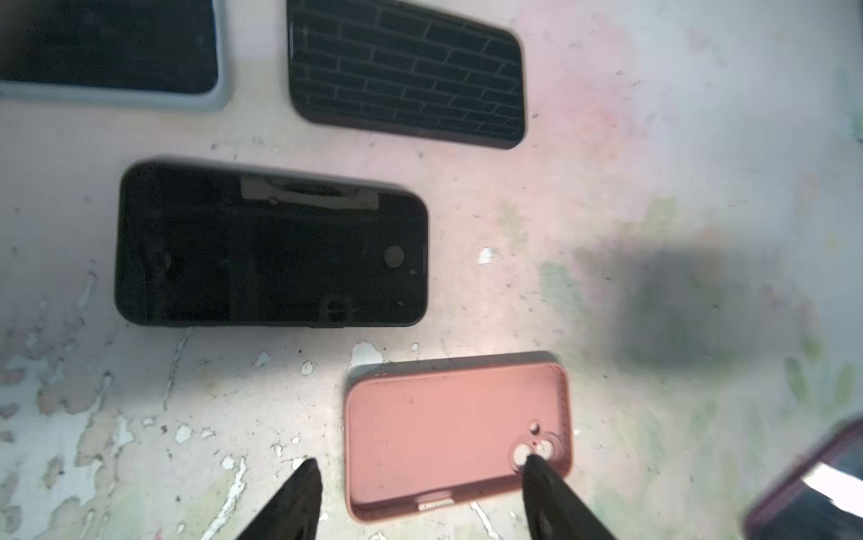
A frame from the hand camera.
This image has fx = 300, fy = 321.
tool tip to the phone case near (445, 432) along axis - 73 mm
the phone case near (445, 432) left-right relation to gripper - right
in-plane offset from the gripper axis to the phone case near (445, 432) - right by 18 mm, then down by 70 mm
